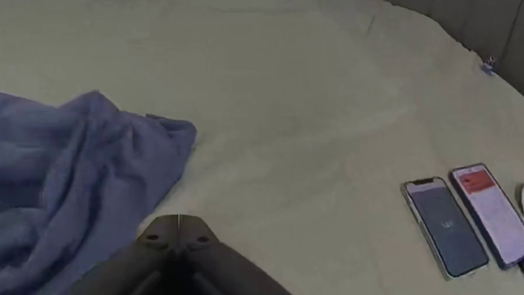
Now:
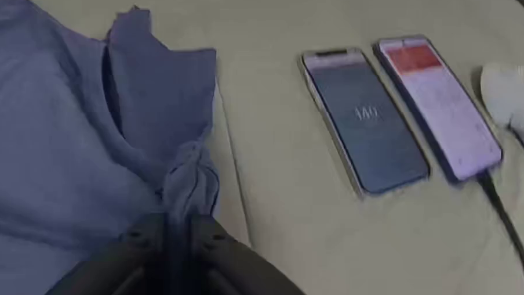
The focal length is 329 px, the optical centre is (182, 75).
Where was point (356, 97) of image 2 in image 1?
[441, 213]
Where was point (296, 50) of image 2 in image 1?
[400, 181]
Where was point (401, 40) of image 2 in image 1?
[468, 168]
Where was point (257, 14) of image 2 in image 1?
[370, 151]
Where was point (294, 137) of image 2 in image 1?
[405, 241]
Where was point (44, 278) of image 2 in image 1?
out of view
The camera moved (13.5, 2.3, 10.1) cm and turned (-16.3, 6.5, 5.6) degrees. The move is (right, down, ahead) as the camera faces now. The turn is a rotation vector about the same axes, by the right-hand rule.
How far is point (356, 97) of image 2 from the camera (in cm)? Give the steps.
In image 1: (441, 213)
Lens distortion: too large to triangulate
Depth by eye ~ 25.4 cm
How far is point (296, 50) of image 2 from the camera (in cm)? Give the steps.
In image 1: (400, 181)
Lens distortion: too large to triangulate
Depth by eye ~ 29.5 cm
